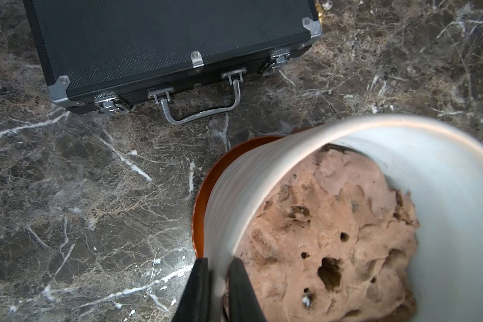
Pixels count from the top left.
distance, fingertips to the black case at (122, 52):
0.207 metres
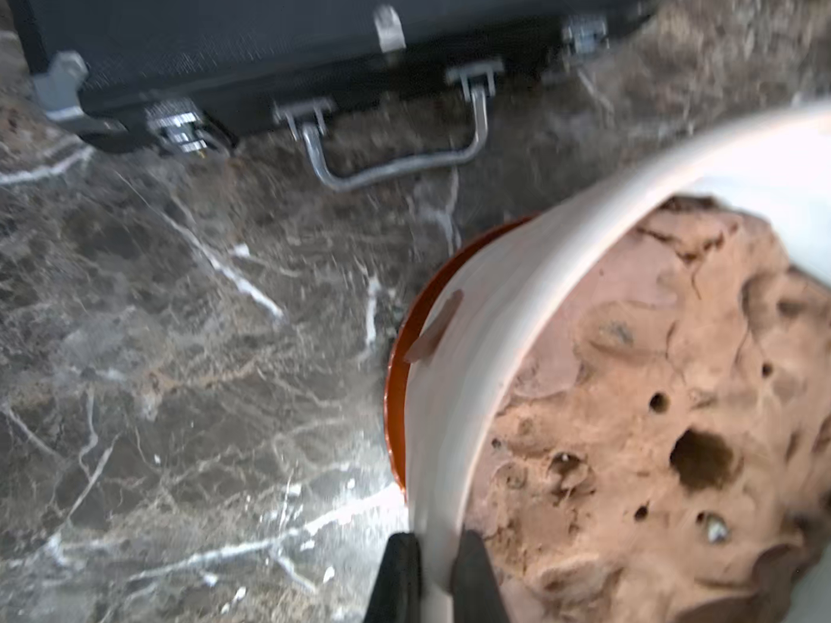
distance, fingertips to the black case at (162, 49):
0.212 metres
